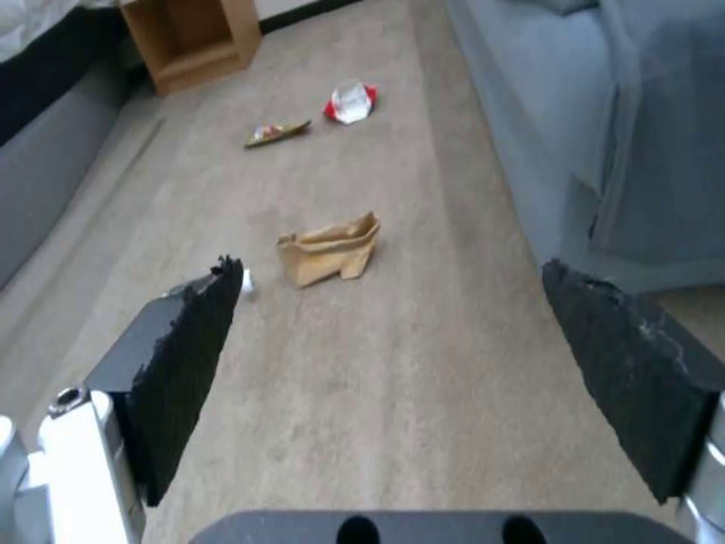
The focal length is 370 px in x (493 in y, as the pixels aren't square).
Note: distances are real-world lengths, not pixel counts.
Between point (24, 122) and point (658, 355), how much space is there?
1506mm

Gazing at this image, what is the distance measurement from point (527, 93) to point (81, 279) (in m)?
1.010

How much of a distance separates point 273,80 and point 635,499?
4.479 ft

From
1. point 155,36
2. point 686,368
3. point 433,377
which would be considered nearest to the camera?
point 686,368

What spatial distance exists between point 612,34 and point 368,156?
2.059ft

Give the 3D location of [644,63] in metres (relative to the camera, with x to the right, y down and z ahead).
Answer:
(0.214, -0.121, 0.280)

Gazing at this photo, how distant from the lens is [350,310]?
623mm

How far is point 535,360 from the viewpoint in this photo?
1.621ft

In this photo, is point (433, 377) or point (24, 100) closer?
point (433, 377)

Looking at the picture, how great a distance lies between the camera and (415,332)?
1.858ft

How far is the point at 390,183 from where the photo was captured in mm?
807

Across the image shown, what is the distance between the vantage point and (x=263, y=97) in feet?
4.222

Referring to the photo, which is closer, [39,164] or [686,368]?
[686,368]

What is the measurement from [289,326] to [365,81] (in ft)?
2.433

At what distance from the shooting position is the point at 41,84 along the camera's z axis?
1141 millimetres

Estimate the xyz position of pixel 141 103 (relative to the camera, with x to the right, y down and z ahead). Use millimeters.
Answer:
(-978, -564, 1600)

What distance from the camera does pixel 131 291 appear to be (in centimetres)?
81.4

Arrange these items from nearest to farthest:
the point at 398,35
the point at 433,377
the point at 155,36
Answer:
the point at 433,377
the point at 398,35
the point at 155,36

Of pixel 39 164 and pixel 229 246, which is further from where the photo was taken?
pixel 39 164

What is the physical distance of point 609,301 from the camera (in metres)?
0.096

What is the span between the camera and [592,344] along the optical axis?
0.101 metres

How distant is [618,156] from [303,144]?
2.692 ft

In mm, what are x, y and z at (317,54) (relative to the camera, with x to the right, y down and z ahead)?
(-181, -635, 1409)
